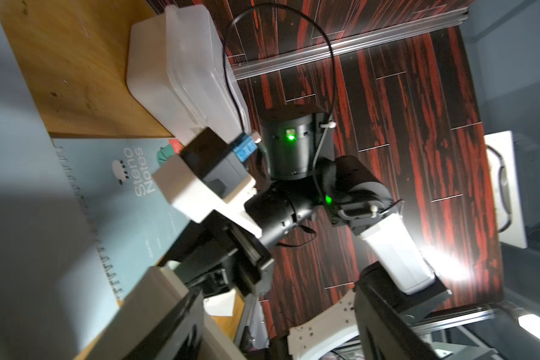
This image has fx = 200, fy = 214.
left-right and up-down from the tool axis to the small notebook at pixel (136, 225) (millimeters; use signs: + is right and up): (-171, -70)
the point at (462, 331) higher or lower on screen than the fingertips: lower
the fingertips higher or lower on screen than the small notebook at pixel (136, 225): lower
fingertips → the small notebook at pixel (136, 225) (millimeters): 229
